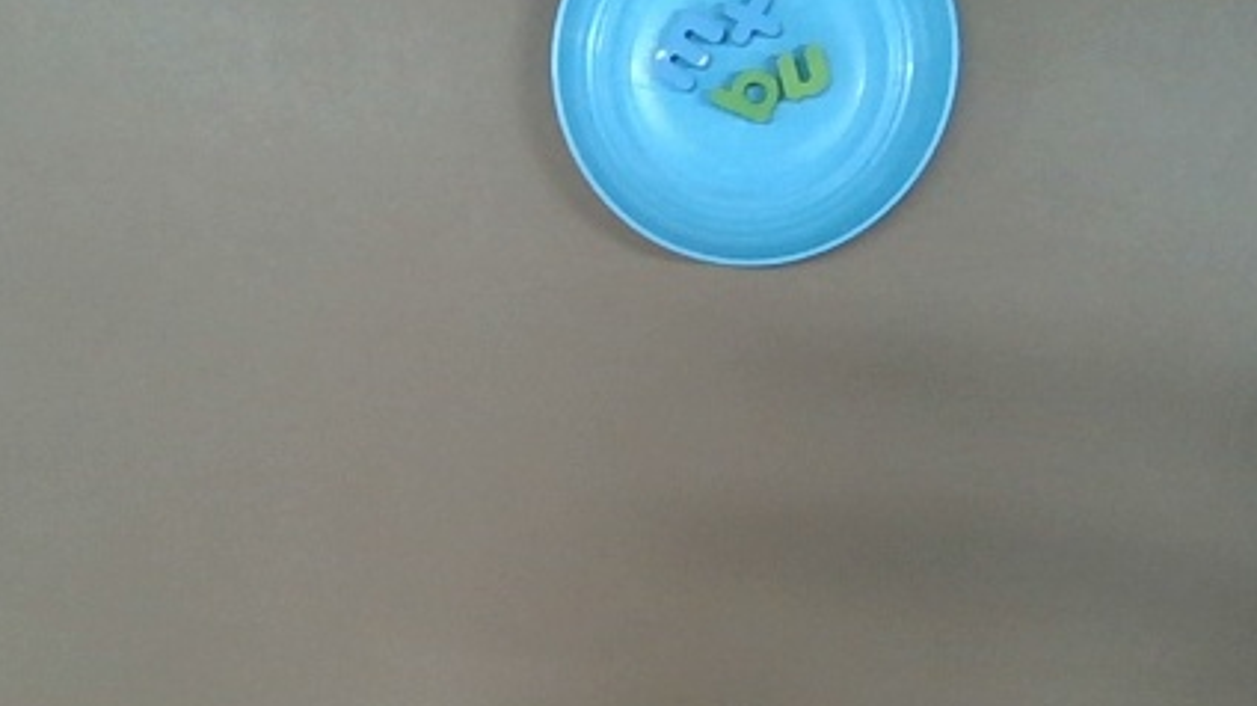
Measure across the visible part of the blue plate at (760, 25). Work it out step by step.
True size ≈ 20.0 cm
Edge pixels: (552, 56), (959, 56)
Apparent size = 959 − 552 = 407 px
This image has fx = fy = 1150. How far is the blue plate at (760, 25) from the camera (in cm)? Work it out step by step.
Distance = focal length × true size ÷ apparent size = 1150 × 20.0 ÷ 407 = 56.5 cm
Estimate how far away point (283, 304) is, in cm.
62.7
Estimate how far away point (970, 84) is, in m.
0.591
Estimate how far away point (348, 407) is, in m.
0.636
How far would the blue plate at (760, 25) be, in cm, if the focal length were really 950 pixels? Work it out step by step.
Distance = focal length × true size ÷ apparent size = 950 × 20.0 ÷ 407 = 46.7 cm
